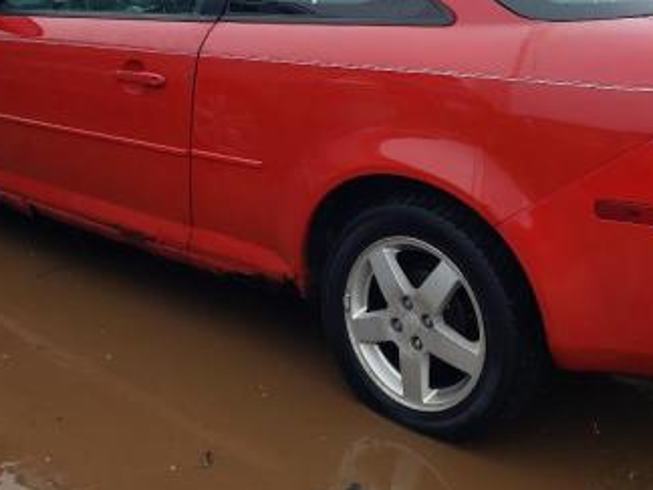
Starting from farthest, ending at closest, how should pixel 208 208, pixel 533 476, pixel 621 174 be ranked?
pixel 208 208 → pixel 533 476 → pixel 621 174

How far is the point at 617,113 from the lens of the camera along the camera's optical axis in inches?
87.8

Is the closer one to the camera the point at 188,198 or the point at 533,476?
the point at 533,476

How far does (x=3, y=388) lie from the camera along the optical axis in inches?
121

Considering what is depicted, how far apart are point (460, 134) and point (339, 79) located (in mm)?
406

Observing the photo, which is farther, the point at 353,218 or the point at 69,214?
the point at 69,214

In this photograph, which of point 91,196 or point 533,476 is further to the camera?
point 91,196

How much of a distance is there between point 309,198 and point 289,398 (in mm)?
616

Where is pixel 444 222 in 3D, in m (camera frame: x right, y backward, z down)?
(0.29, -2.55, -0.06)

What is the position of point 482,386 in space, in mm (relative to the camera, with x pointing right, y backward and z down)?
(396, -2617, 356)

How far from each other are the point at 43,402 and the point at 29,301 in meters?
0.78

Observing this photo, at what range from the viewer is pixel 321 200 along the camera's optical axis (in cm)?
281

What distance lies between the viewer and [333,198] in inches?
112

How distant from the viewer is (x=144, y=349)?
3346mm

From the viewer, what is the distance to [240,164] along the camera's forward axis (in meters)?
2.98

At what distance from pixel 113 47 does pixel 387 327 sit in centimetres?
129

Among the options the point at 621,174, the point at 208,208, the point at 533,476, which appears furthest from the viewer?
the point at 208,208

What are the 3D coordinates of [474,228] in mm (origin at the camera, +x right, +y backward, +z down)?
(367, -2532, -40)

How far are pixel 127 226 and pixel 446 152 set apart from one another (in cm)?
134

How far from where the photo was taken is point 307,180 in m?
2.81

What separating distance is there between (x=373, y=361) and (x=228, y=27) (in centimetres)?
106

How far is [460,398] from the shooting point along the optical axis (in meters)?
2.70

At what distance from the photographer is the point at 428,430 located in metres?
2.79
